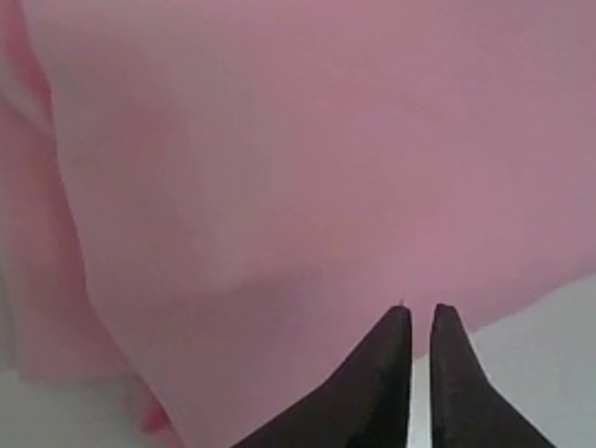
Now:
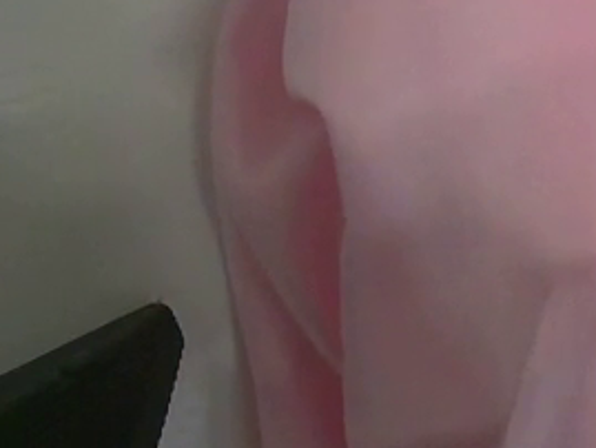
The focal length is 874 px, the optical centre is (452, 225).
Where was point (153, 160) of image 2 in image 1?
out of view
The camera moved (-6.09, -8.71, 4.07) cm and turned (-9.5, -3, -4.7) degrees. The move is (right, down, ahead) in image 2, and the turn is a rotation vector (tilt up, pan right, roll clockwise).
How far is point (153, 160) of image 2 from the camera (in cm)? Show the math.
Match in image 1: out of view, so can't triangulate
Depth ≈ 14.6 cm
